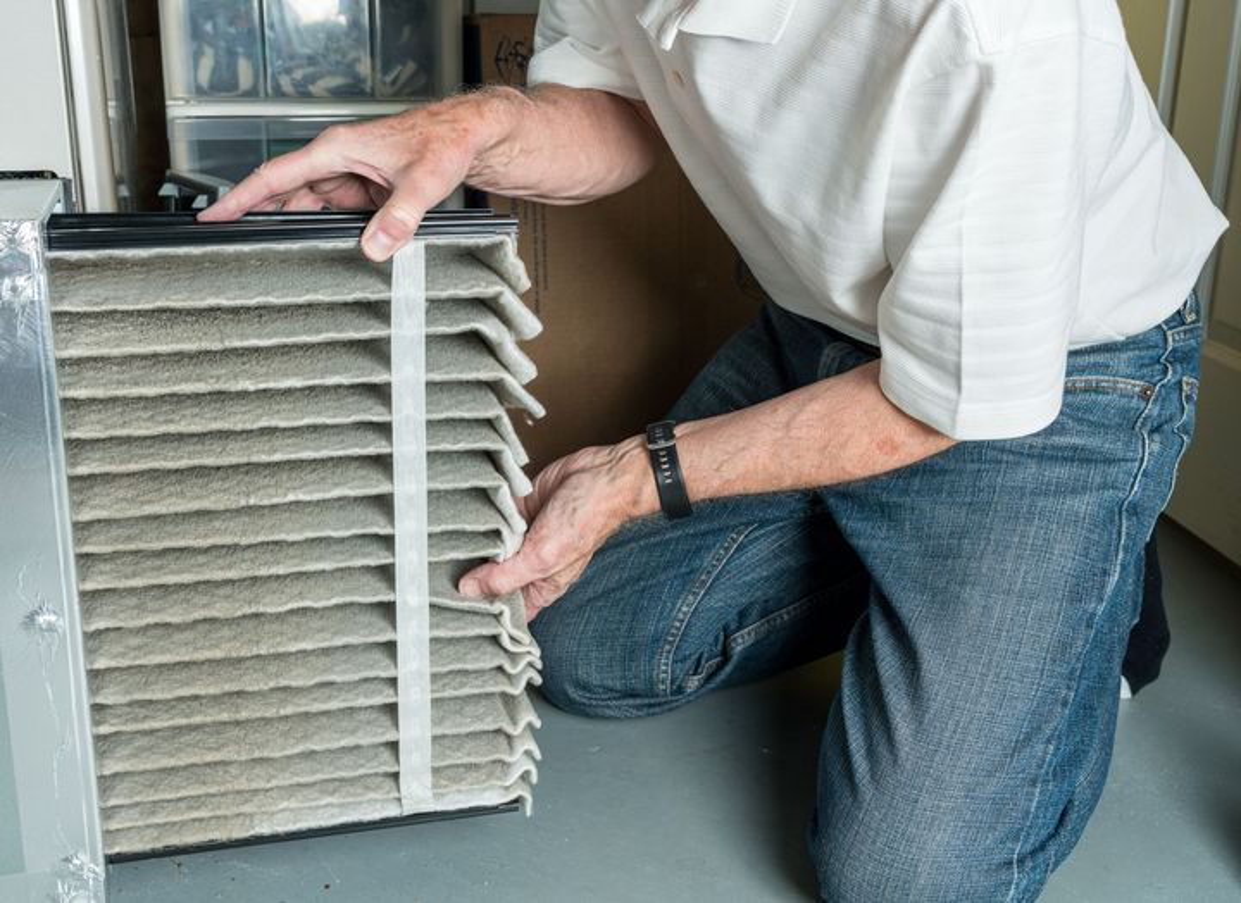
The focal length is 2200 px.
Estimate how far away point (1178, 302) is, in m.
1.744
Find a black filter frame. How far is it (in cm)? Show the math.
Location: (259, 235)
Opposite edges: (238, 219), (326, 834)
Span in the image = sqrt((326 - 238)^2 + (834 - 219)^2) = 621 px
Physical span ≈ 38.5 cm
Distance from the camera = focal length * physical span / span in the image = 2200 * 38.5 / 621 = 136.4 cm
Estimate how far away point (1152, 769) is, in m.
1.889
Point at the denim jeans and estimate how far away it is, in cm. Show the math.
Location: (910, 614)
Opposite edges: (554, 702), (1148, 536)
Span in the image = sqrt((1148 - 554)^2 + (702 - 536)^2) = 617 px
Physical span ≈ 47.8 cm
Distance from the camera = focal length * physical span / span in the image = 2200 * 47.8 / 617 = 170.4 cm
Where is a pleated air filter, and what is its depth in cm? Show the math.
Location: (295, 529)
Opposite edges: (290, 245), (300, 829)
Span in the image = sqrt((300 - 290)^2 + (829 - 245)^2) = 584 px
Physical span ≈ 38.8 cm
Distance from the camera = focal length * physical span / span in the image = 2200 * 38.8 / 584 = 146.2 cm
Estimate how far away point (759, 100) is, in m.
1.592
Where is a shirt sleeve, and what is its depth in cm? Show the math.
Location: (990, 236)
Opposite edges: (955, 436), (1028, 47)
Span in the image = sqrt((1028 - 955)^2 + (436 - 47)^2) = 396 px
Physical span ≈ 26.9 cm
Distance from the camera = focal length * physical span / span in the image = 2200 * 26.9 / 396 = 149.4 cm
